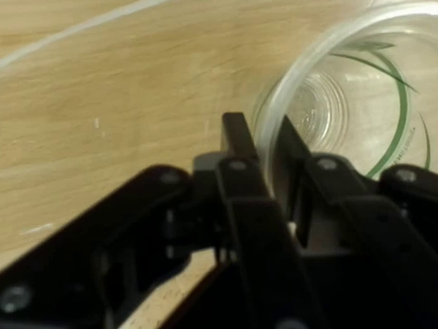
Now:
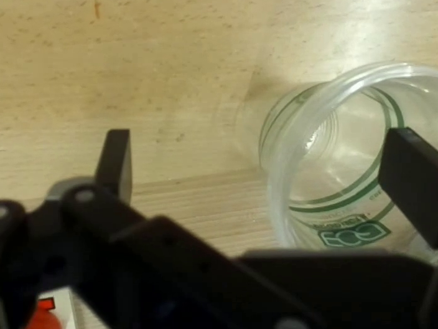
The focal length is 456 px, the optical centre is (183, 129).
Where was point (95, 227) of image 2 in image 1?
on the gripper
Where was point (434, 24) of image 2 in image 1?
out of view
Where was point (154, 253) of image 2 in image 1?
on the gripper
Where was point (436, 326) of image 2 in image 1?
on the gripper
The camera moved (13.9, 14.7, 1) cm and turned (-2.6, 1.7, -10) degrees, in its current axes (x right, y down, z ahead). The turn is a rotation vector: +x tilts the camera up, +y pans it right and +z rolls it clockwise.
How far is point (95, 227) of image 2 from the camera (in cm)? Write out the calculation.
Same point in image 1: it moves with the camera, so can't triangulate
Estimated depth ≈ 9.7 cm
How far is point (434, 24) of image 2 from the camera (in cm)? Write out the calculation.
Same point in image 1: out of view, so can't triangulate
Estimated depth ≈ 28.9 cm
